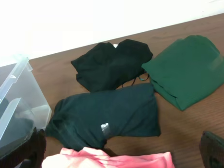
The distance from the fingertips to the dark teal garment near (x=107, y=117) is 17.0 centimeters.
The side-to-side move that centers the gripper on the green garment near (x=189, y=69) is 12.9 centimeters to the right.
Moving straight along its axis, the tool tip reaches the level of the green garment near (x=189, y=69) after 22.0 centimeters.
